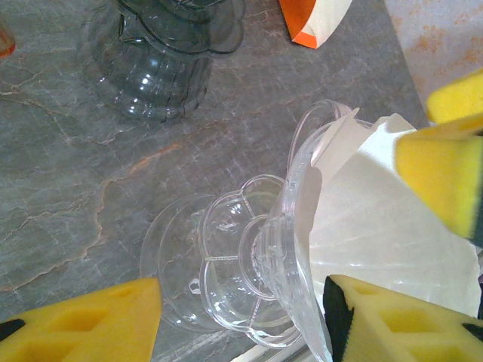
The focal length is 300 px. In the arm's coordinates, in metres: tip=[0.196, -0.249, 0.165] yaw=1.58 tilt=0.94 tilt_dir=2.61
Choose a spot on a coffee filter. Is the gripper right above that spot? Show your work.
Coffee filter: pixel (378, 225)
Where the gripper would land: (122, 284)
Offset right in the image: about 0.087 m
Offset up in the image: about 0.028 m
Image right, in the arm's axes = (cos(yaw), sin(yaw)) = (cos(1.58), sin(1.58)) = (-0.009, 1.000)
Image up, in the arm's axes = (-sin(yaw), cos(yaw)) = (-1.000, -0.009)
Move = offset right * image right + offset up * image up = 0.087 * (-0.009, 1.000) + 0.028 * (-1.000, -0.009) = (-0.029, 0.087) m
Goal = tip + move = (0.196, -0.249) + (-0.029, 0.087) = (0.167, -0.162) m
Distance to move = sqrt((-0.029)^2 + 0.087^2) = 0.092 m
Lined up (within 0.02 m)? 0.092 >= 0.02, so no
